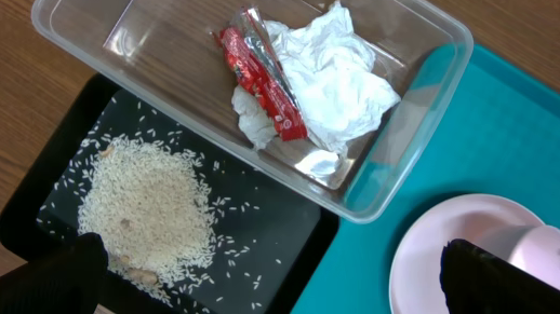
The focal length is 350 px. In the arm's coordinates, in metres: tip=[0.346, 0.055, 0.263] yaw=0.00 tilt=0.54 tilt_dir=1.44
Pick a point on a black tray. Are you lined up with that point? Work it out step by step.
Black tray: pixel (292, 227)
Where the gripper would land: (255, 182)
Gap right in the picture ≈ 0.038 m
Gap up in the picture ≈ -0.046 m
Picture right, in the arm's axes = (cos(yaw), sin(yaw)) = (cos(0.00), sin(0.00)) = (1.000, 0.000)
Picture up, in the arm's axes = (-sin(yaw), cos(yaw)) = (0.000, 1.000)
Move = gap right × picture right + gap up × picture up = 0.038 × (1.000, 0.000) + (-0.046) × (0.000, 1.000) = (0.038, -0.046) m
Target = tip + move = (0.346, 0.055) + (0.038, -0.046) = (0.384, 0.009) m
Length of the move = √(0.038² + (-0.046)²) = 0.060 m
Lined up (within 0.02 m)? 0.060 ≥ 0.02, so no
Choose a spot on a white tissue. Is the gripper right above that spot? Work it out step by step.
White tissue: pixel (345, 96)
Where the gripper would land: (255, 182)
Gap right in the picture ≈ 0.087 m
Gap up in the picture ≈ 0.086 m
Picture right, in the arm's axes = (cos(yaw), sin(yaw)) = (cos(0.00), sin(0.00)) = (1.000, 0.000)
Picture up, in the arm's axes = (-sin(yaw), cos(yaw)) = (0.000, 1.000)
Move = gap right × picture right + gap up × picture up = 0.087 × (1.000, 0.000) + 0.086 × (0.000, 1.000) = (0.087, 0.086) m
Target = tip + move = (0.346, 0.055) + (0.087, 0.086) = (0.433, 0.141) m
Length of the move = √(0.087² + 0.086²) = 0.122 m
Lined up (within 0.02 m)? 0.122 ≥ 0.02, so no
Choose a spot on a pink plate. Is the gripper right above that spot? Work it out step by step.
Pink plate: pixel (467, 215)
Where the gripper would land: (255, 182)
Gap right in the picture ≈ 0.220 m
Gap up in the picture ≈ -0.033 m
Picture right, in the arm's axes = (cos(yaw), sin(yaw)) = (cos(0.00), sin(0.00)) = (1.000, 0.000)
Picture up, in the arm's axes = (-sin(yaw), cos(yaw)) = (0.000, 1.000)
Move = gap right × picture right + gap up × picture up = 0.220 × (1.000, 0.000) + (-0.033) × (0.000, 1.000) = (0.220, -0.033) m
Target = tip + move = (0.346, 0.055) + (0.220, -0.033) = (0.566, 0.022) m
Length of the move = √(0.220² + (-0.033)²) = 0.222 m
Lined up (within 0.02 m)? 0.222 ≥ 0.02, so no
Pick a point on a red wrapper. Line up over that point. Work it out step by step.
Red wrapper: pixel (242, 38)
Where the gripper would land: (255, 182)
Gap right in the picture ≈ -0.014 m
Gap up in the picture ≈ 0.135 m
Picture right, in the arm's axes = (cos(yaw), sin(yaw)) = (cos(0.00), sin(0.00)) = (1.000, 0.000)
Picture up, in the arm's axes = (-sin(yaw), cos(yaw)) = (0.000, 1.000)
Move = gap right × picture right + gap up × picture up = -0.014 × (1.000, 0.000) + 0.135 × (0.000, 1.000) = (-0.014, 0.135) m
Target = tip + move = (0.346, 0.055) + (-0.014, 0.135) = (0.332, 0.190) m
Length of the move = √((-0.014)² + 0.135²) = 0.136 m
Lined up to begin with (within 0.02 m)? 0.136 ≥ 0.02, so no
